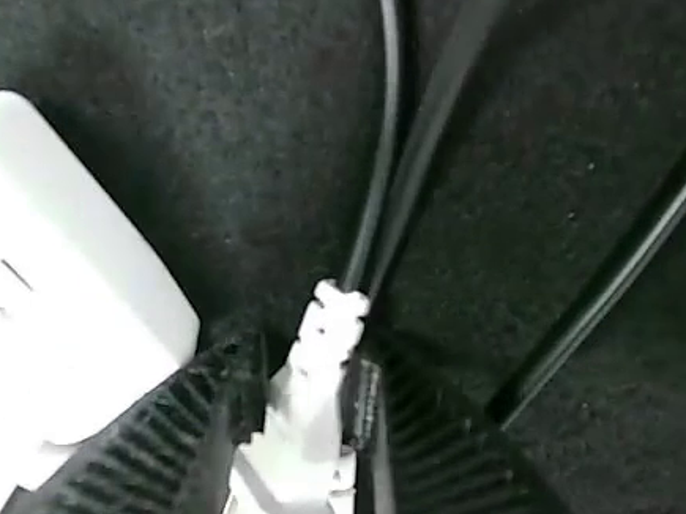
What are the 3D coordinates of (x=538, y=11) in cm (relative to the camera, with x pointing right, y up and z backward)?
(2.6, 3.3, -9.7)

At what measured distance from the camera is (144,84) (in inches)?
4.05

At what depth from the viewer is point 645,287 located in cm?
11.4

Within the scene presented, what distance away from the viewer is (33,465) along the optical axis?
11.1 cm

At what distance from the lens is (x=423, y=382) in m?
0.111

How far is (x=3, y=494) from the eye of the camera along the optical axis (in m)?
0.115

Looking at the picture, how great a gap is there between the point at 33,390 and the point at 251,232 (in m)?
0.039

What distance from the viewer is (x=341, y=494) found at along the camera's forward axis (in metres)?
0.125

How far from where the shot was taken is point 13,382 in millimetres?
103

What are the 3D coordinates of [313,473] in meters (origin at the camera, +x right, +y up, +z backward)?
(-0.005, -0.037, -0.123)

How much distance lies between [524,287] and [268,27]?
0.056 m

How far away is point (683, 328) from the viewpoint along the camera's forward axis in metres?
0.117

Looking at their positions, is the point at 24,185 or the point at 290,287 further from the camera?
the point at 290,287

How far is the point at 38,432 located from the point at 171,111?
0.053m

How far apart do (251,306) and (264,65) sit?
3.9 cm

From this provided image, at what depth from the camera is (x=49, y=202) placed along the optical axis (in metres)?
0.092

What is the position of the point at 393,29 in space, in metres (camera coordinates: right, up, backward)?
(0.007, 0.031, -0.098)

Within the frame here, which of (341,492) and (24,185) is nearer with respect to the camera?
(24,185)

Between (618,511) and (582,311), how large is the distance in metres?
0.044

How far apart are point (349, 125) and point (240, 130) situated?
1.6 centimetres

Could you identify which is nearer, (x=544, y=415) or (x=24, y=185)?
(x=24, y=185)
